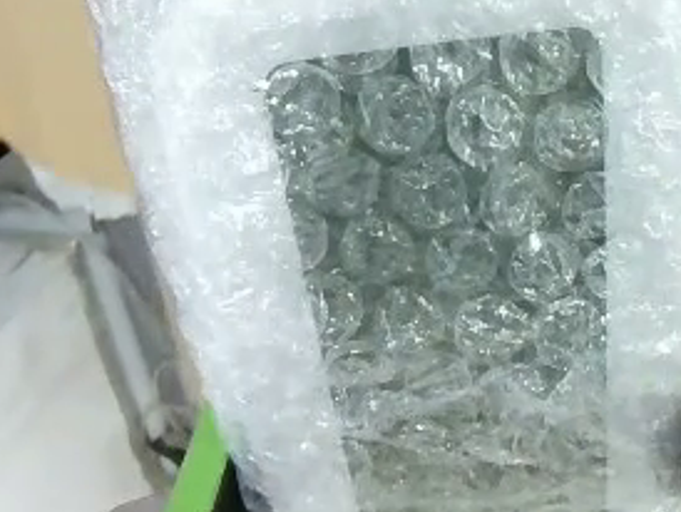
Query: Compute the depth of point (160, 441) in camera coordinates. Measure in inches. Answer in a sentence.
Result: From where the picture was taken, point (160, 441) is about 76.3 inches away.
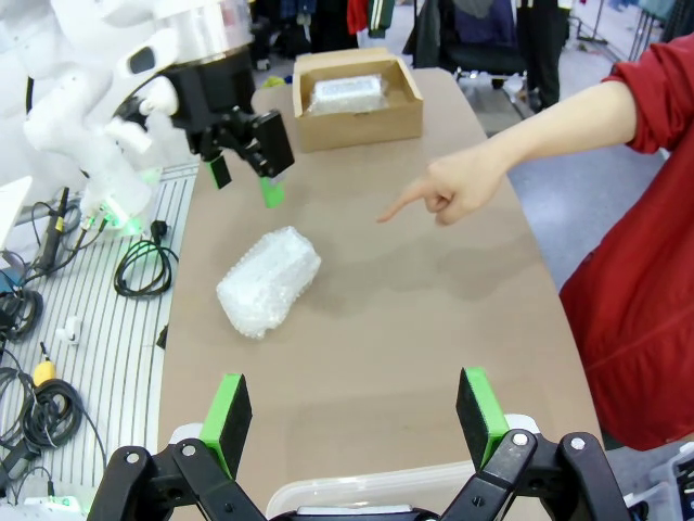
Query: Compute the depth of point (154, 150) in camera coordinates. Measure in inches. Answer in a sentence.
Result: From where the picture was taken, point (154, 150) is about 75.7 inches away.
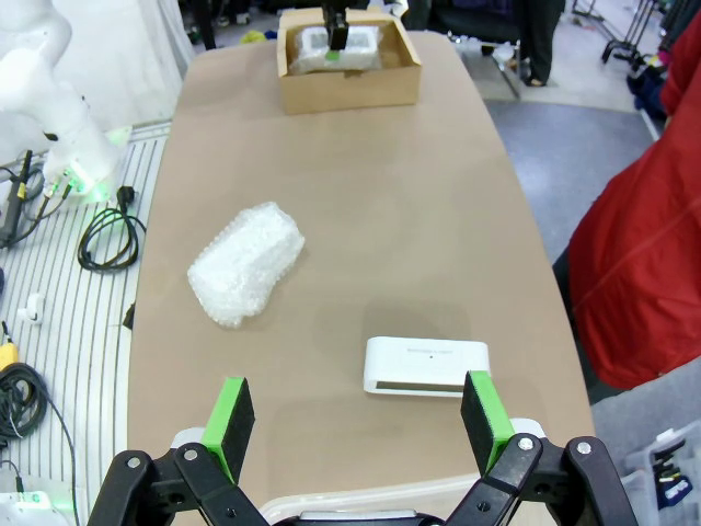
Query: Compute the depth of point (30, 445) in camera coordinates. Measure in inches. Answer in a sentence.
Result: From where the picture was taken, point (30, 445) is about 20.3 inches away.
